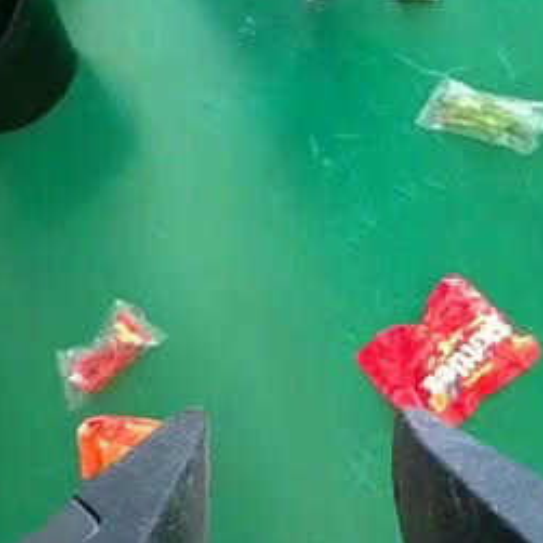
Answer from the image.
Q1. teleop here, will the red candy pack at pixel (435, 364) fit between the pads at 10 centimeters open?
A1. yep

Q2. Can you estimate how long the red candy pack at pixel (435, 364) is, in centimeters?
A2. 7.6

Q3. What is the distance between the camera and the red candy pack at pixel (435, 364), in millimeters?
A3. 387

